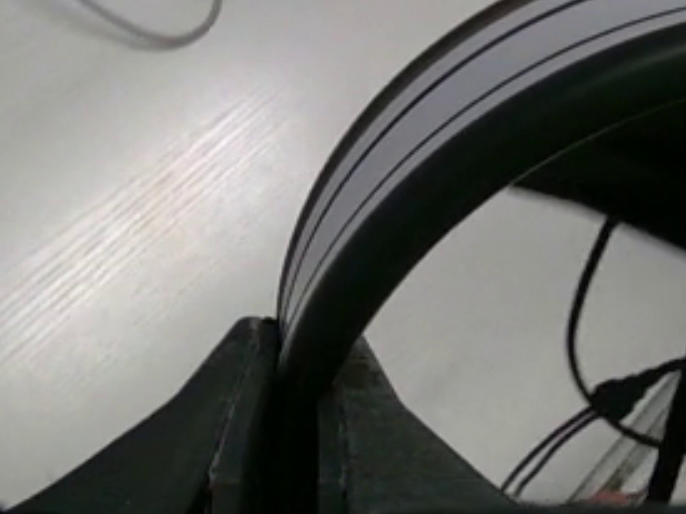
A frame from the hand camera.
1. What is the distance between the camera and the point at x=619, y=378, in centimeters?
about 54.6 centimeters
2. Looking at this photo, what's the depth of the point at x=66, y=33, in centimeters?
about 54.6 centimeters
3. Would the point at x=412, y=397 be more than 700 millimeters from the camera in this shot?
no
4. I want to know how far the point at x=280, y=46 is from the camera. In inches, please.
about 22.5 inches
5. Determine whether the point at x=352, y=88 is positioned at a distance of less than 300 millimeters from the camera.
no
